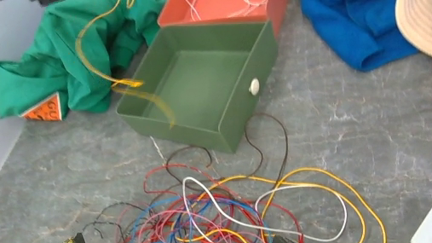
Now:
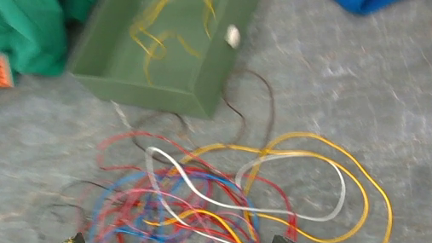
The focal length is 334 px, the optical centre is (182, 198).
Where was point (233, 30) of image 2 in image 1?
[253, 80]
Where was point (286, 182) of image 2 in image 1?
[297, 208]
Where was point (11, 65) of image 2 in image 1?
[63, 102]
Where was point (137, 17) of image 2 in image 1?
[173, 65]
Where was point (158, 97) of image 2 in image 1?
[190, 134]
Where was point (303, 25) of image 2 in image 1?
[314, 77]
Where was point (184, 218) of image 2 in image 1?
[209, 236]
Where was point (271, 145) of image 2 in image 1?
[284, 177]
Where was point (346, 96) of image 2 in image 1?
[349, 138]
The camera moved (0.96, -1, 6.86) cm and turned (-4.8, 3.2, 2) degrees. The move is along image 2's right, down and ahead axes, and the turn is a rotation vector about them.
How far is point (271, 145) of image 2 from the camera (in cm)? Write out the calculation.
Same point in image 1: (284, 177)
Lens distortion: small
Corrected for the turn = (284, 177) rotated by (4.8, -3.2, -2) degrees = (263, 146)
Shift in x = 263 - 271 = -8 px, too small to triangulate
Depth ≈ 36.0 cm
